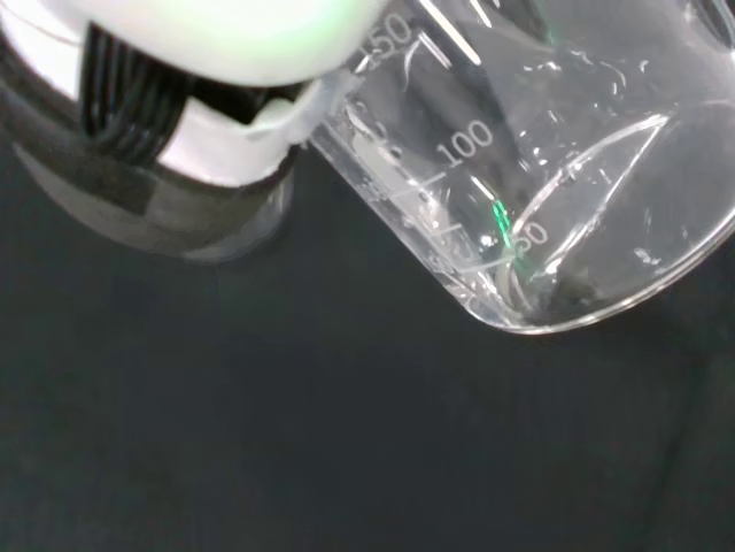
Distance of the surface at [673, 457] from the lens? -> About 25.9 centimetres.
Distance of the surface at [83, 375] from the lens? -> About 23.6 centimetres.
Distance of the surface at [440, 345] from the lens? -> About 25.9 centimetres.
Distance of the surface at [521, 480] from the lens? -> About 24.8 centimetres.
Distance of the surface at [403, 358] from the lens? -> About 25.5 centimetres.
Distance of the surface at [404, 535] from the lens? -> About 23.6 centimetres.
